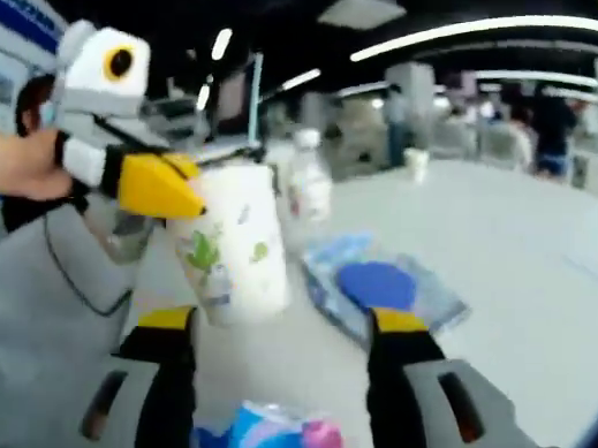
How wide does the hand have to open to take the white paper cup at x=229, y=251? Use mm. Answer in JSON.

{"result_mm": 62}

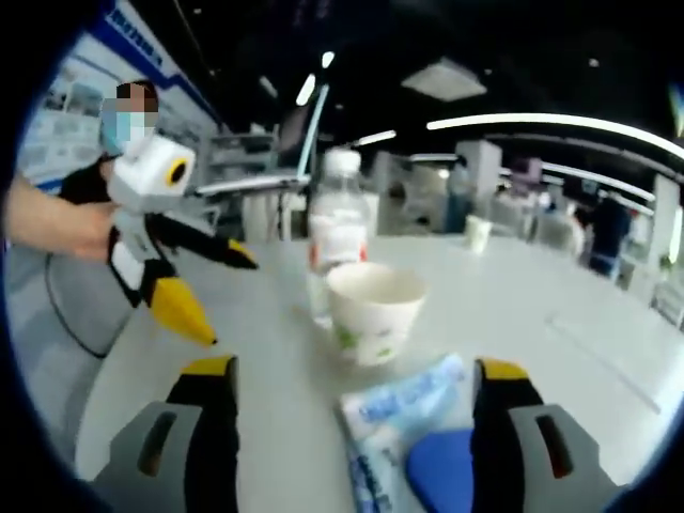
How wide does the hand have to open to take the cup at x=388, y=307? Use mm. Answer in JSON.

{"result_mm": 64}

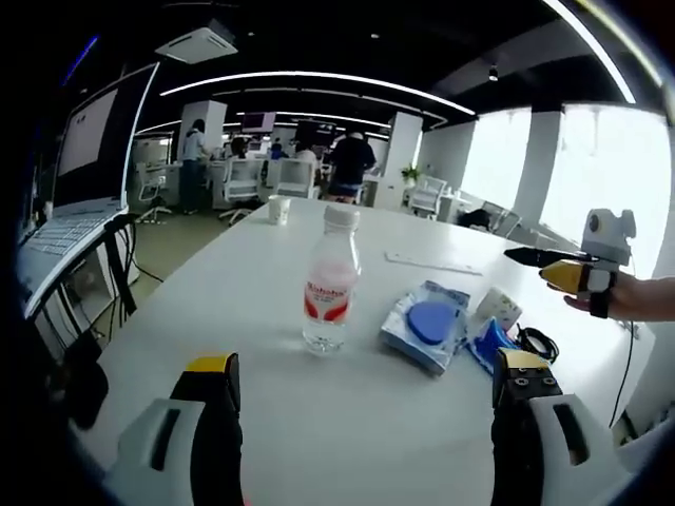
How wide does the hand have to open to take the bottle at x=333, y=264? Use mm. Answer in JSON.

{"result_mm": 45}

